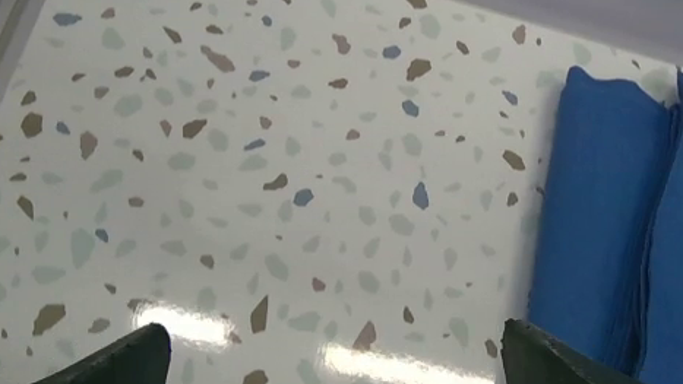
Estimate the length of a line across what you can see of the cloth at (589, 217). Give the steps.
Real size ≈ 7.9 cm
Endpoints: (542, 210), (645, 227)
Size in pixels = √((645 − 542)² + (227 − 210)²) = 104 px
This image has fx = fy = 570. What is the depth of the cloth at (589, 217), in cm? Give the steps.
Distance from the camera = focal length × real size ÷ size in pixels = 570 × 7.9 ÷ 104 = 43.3 cm
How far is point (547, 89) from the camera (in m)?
0.481
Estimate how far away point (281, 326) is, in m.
0.394
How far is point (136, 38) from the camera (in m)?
0.429
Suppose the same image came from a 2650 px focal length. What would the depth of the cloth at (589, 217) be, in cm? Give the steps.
Distance from the camera = focal length × real size ÷ size in pixels = 2650 × 7.9 ÷ 104 = 201.3 cm
